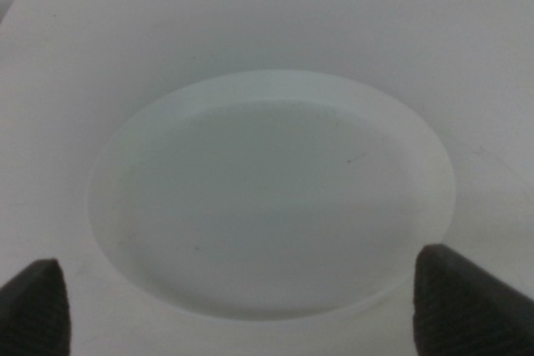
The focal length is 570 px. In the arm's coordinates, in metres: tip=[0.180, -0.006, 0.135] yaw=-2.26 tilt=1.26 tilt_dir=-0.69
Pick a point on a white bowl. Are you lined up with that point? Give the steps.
White bowl: at (272, 190)
Spot straight below the gripper: below the image
Error right in the image ≈ 0.017 m
Error up in the image ≈ 0.151 m
Image right, in the arm's axes = (cos(yaw), sin(yaw)) = (cos(-2.26), sin(-2.26)) = (-0.636, -0.772)
Image up, in the arm's axes = (-sin(yaw), cos(yaw)) = (0.772, -0.636)
Move = error right × image right + error up × image up = 0.017 × (-0.636, -0.772) + 0.151 × (0.772, -0.636) = (0.106, -0.109) m
Goal = tip + move = (0.180, -0.006) + (0.106, -0.109) = (0.286, -0.115) m
Distance to move = √(0.106² + (-0.109)²) = 0.152 m
Lined up (within 0.02 m)? 0.152 ≥ 0.02, so no
